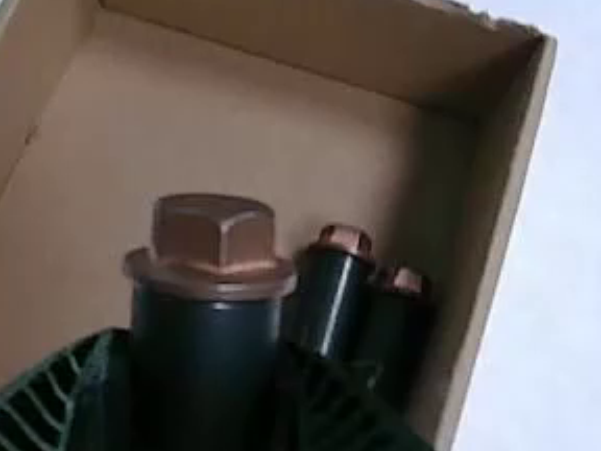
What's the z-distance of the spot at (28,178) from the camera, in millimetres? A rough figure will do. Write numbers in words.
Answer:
Two hundred ninety-five millimetres
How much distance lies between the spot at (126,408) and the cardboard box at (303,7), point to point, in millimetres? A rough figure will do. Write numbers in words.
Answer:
One hundred eighty-five millimetres
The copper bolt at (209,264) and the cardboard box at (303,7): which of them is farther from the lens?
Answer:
The cardboard box
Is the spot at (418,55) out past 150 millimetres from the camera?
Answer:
Yes
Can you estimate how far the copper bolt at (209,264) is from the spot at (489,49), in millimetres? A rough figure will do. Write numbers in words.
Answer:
One hundred seventy-seven millimetres
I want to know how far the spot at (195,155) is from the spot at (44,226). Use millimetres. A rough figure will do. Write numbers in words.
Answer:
Fifty-three millimetres
